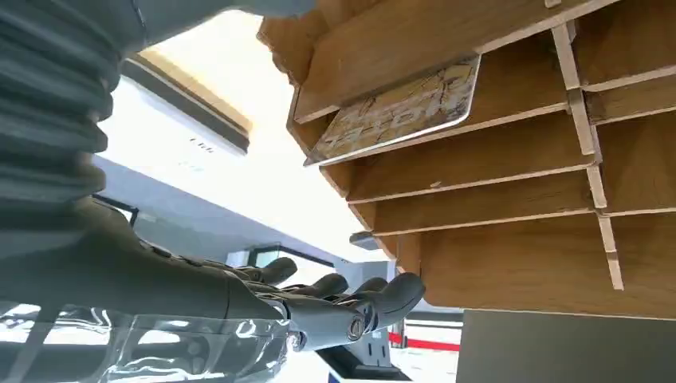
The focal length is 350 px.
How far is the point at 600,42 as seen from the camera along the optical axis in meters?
0.104

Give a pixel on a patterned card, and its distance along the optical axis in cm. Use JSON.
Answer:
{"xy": [402, 112], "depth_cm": 10.1}

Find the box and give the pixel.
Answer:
(510,183)

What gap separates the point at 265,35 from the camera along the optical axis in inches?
5.77

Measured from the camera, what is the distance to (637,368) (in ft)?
0.760

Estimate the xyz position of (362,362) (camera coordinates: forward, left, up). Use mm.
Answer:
(1415, -97, -695)

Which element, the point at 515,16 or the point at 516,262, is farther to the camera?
the point at 516,262

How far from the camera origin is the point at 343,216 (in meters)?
0.476

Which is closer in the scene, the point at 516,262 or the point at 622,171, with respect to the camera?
the point at 622,171

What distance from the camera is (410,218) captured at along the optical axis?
17.4cm

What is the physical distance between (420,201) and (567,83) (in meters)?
0.087

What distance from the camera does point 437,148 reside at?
0.513ft

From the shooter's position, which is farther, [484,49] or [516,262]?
[516,262]

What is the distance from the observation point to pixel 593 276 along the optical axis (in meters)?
0.159

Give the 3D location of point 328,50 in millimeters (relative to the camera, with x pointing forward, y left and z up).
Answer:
(155, 5, 65)

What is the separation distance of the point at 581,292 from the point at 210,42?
0.825ft

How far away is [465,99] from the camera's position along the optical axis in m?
0.086

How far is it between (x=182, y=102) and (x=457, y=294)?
0.761 feet

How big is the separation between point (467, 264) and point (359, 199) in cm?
8.0
